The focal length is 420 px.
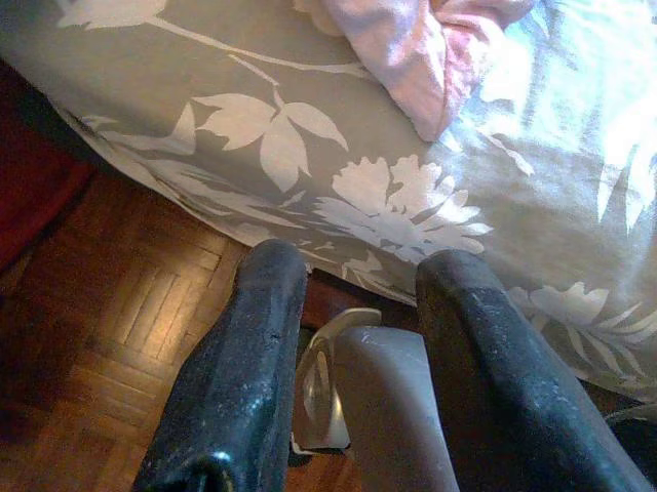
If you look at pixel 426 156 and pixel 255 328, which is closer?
pixel 255 328

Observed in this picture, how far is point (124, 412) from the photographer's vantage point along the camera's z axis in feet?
1.951

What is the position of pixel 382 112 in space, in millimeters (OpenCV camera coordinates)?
(24, -67, 206)

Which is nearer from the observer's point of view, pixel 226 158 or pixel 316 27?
pixel 316 27

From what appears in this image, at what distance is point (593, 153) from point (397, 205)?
4.31 inches

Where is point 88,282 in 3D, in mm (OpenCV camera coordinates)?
(-362, 52, 606)

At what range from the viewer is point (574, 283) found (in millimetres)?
249

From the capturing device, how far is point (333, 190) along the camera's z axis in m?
0.232

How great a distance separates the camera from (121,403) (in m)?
0.596

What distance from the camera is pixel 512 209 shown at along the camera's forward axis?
22.8 centimetres

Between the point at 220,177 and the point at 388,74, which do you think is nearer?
the point at 388,74

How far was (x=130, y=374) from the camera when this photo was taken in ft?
1.977

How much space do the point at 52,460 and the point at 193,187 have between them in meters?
0.546

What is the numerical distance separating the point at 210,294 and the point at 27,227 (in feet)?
0.842

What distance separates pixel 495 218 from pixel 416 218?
4.4 cm

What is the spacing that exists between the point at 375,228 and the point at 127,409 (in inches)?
21.21

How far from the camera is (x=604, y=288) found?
9.76 inches

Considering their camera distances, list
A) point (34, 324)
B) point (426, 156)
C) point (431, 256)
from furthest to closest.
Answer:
point (34, 324) > point (426, 156) > point (431, 256)

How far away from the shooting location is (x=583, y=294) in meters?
0.252

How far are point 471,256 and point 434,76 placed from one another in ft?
0.406

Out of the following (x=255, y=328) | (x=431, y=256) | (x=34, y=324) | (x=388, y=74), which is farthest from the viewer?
(x=34, y=324)

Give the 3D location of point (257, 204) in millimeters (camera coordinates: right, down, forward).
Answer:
(-50, -28, 270)

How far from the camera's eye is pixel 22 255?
1.918 feet
